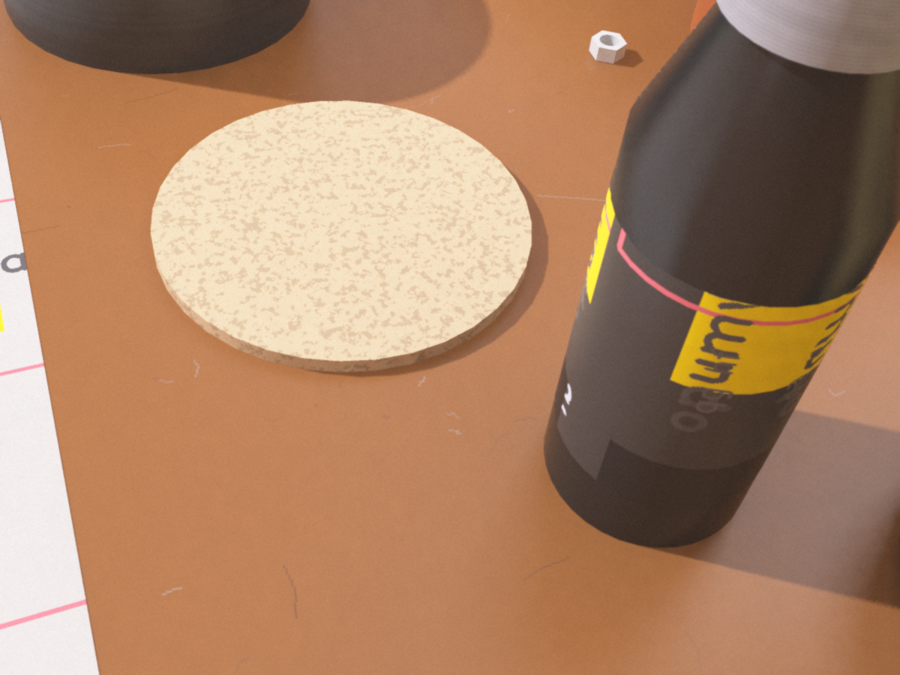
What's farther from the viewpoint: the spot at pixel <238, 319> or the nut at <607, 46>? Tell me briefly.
The nut at <607, 46> sits farther back.
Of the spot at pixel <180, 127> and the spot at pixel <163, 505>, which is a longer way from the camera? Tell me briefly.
The spot at pixel <180, 127> is more distant.
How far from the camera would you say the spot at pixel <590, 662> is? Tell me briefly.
19.2 centimetres or so.
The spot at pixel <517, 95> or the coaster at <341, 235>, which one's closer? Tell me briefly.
The coaster at <341, 235>.
